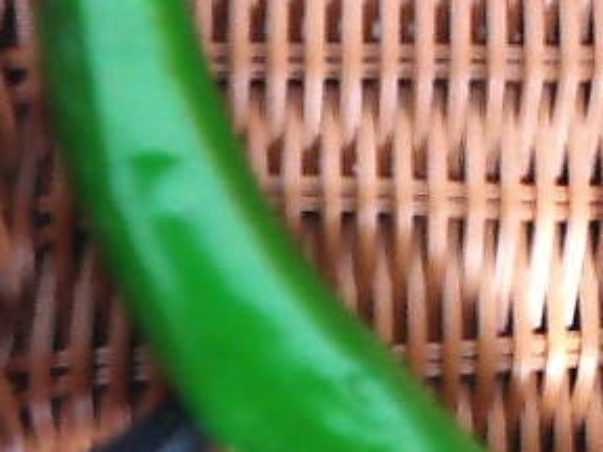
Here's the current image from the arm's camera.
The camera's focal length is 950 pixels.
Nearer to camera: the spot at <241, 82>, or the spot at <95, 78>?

The spot at <95, 78>.

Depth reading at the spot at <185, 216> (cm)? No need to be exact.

About 11 centimetres.

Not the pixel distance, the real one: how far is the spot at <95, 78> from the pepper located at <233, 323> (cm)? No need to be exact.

About 3 centimetres.

